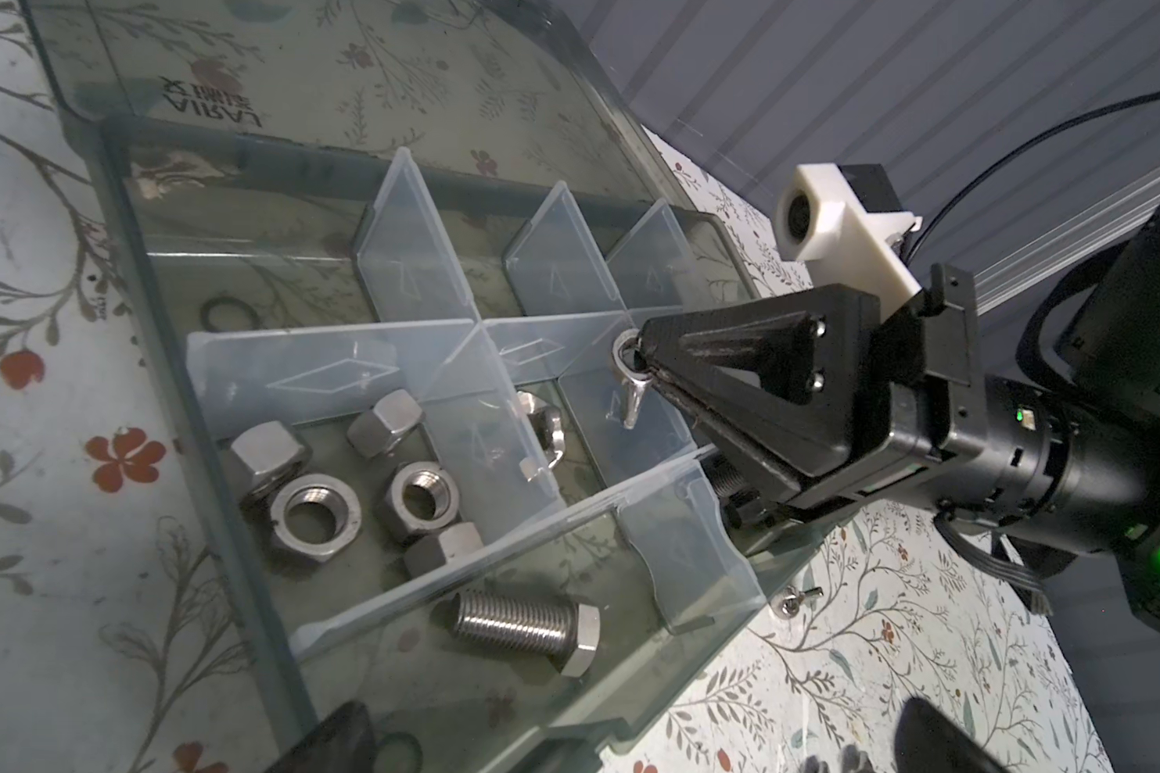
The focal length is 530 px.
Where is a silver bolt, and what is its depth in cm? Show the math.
Position in the image: (557, 629)
Edges: (454, 619), (598, 643)
Span in the image = √((598 - 454)² + (643 - 619)²) = 146 px
Real span ≈ 4.9 cm
Depth = focal length × real span / span in the image = 530 × 4.9 / 146 = 17.8 cm
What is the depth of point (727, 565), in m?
0.209
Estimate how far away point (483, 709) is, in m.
0.175
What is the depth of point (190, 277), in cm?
16.9
